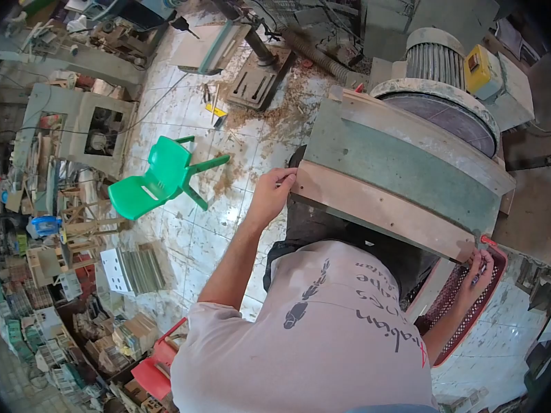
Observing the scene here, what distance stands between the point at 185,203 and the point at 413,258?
1.271 metres

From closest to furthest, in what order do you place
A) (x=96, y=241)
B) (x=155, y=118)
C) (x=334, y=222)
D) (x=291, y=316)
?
1. (x=291, y=316)
2. (x=334, y=222)
3. (x=155, y=118)
4. (x=96, y=241)

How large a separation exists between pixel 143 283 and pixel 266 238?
0.934 metres

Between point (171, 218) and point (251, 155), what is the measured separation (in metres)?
0.713

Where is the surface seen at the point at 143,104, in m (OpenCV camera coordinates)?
(-1.116, -0.889, 1.404)

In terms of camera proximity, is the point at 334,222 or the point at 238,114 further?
the point at 238,114

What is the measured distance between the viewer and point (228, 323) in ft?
0.762

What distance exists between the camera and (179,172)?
0.929 m

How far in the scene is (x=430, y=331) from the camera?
0.979 feet

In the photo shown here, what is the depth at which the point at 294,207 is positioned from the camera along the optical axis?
1.962 ft

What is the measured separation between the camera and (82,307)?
5.765 feet

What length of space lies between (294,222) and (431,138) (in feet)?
1.366

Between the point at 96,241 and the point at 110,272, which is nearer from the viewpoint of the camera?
the point at 110,272

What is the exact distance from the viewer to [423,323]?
851mm

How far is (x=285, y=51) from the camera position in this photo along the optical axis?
0.973m

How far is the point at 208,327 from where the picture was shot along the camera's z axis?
218mm

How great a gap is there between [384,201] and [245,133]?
36.91 inches

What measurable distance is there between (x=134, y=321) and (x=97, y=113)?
2024mm

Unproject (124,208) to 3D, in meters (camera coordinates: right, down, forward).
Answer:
(-0.663, 0.004, 0.764)

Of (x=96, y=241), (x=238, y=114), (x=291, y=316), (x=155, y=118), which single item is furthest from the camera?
(x=96, y=241)

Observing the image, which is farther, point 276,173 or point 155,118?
point 155,118

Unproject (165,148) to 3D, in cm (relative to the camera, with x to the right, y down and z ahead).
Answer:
(-55.8, -30.1, 94.9)

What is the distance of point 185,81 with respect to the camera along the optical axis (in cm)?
125.3
